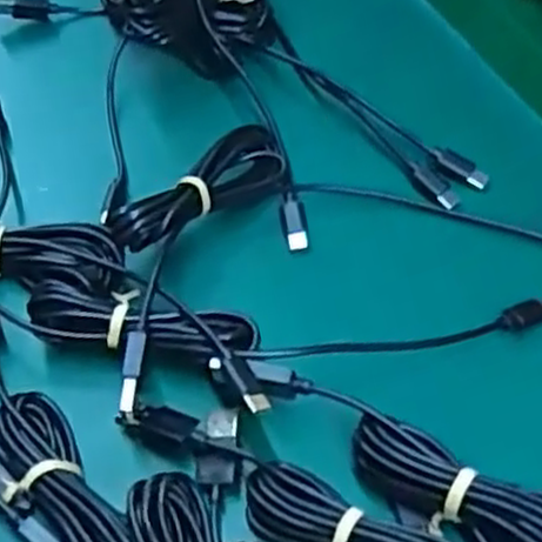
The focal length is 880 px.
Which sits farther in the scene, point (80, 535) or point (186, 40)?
point (186, 40)

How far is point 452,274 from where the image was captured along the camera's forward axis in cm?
36.8

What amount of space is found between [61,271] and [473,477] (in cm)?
17.5

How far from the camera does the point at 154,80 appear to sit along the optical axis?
422 mm

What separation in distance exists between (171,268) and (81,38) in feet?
0.544

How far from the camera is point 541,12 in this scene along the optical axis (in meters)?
0.486

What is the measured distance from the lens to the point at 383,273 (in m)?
0.370

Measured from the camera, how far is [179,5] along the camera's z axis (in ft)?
1.353

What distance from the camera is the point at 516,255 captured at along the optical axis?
372 mm

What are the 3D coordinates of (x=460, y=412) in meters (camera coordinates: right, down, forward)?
(0.073, 0.055, 0.353)

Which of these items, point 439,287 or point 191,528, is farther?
point 439,287

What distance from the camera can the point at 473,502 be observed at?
28.8 centimetres

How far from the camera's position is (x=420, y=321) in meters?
0.361

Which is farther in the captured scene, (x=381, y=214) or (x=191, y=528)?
(x=381, y=214)

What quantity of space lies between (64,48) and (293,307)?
203 mm

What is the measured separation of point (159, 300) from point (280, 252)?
6.5 centimetres

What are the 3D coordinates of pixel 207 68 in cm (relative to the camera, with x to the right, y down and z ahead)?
(-3.1, -10.0, 42.7)

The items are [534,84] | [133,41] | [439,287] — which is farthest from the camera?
[534,84]

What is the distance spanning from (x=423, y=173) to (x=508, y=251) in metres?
0.049

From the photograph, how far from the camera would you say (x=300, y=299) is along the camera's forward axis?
1.190 ft

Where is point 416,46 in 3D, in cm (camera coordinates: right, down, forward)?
(7.3, -11.4, 44.9)

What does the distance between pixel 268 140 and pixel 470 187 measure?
0.091m

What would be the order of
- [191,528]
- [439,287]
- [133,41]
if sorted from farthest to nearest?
[133,41] → [439,287] → [191,528]
